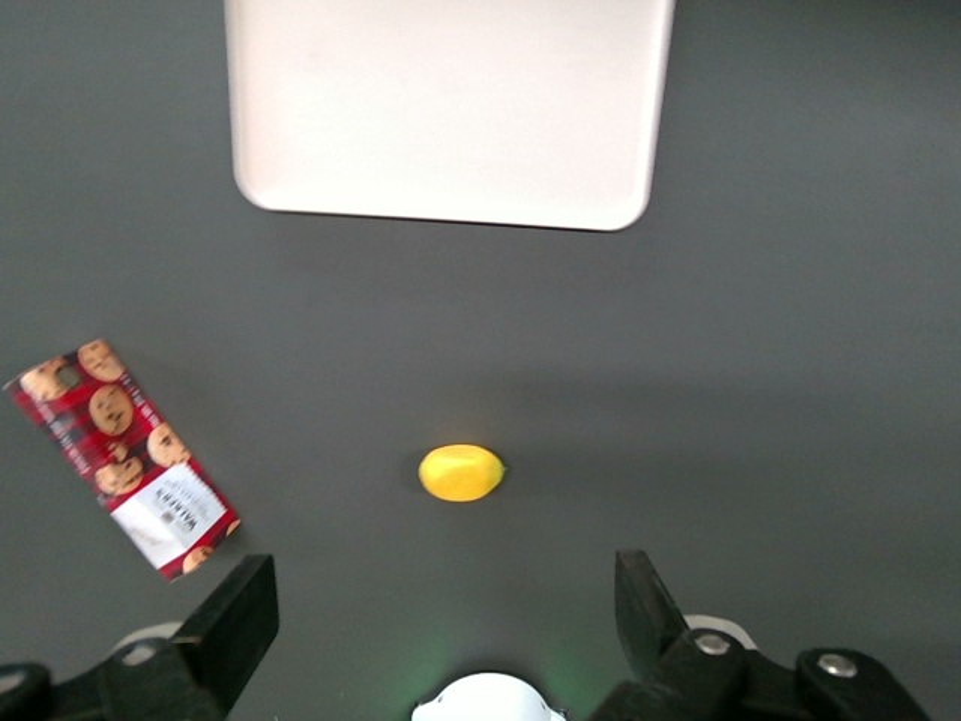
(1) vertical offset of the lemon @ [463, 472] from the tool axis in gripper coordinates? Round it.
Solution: down: 12 centimetres
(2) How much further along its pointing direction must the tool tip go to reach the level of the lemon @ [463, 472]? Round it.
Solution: approx. 40 centimetres
